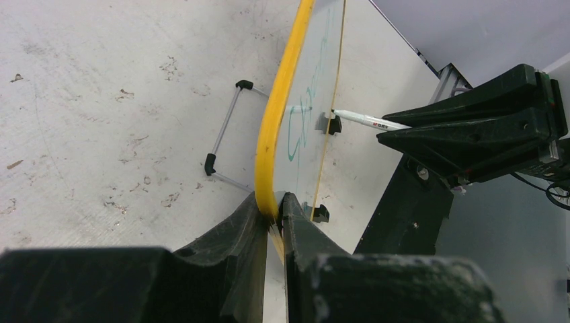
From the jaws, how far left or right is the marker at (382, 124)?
right 98 mm
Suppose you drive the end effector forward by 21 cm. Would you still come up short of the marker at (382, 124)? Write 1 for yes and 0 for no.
0
